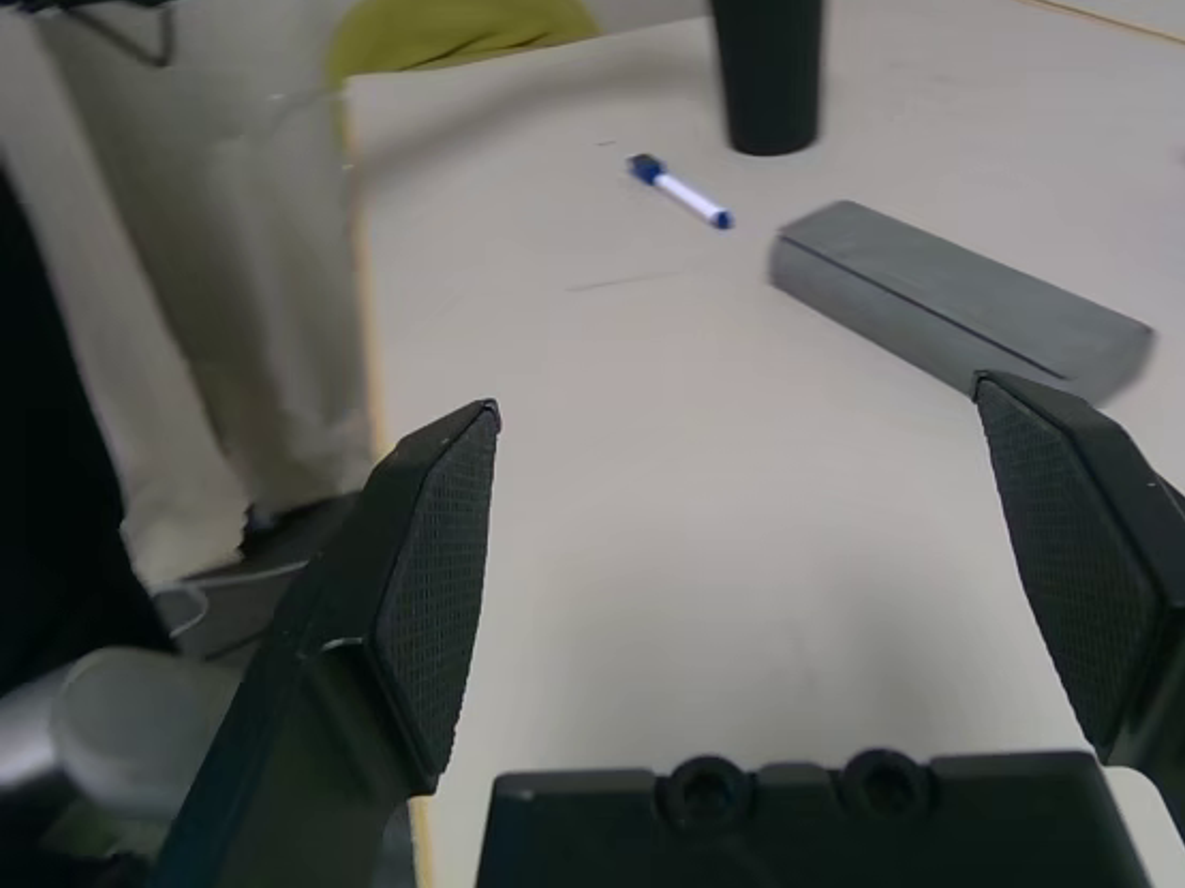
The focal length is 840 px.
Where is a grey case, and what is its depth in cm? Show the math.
Location: (959, 302)
Edges: (775, 241), (1125, 387)
Span in pixels = √((1125 - 775)² + (387 - 241)²) = 379 px
True span ≈ 15.8 cm
Depth = focal length · true span / span in pixels = 840 · 15.8 / 379 = 35.0 cm
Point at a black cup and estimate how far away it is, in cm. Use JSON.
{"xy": [775, 39], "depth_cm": 48.2}
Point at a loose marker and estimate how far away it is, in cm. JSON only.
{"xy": [679, 197], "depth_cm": 48.8}
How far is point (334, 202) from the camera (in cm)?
113.0
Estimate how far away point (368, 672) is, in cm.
8.2
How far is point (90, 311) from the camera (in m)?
1.03
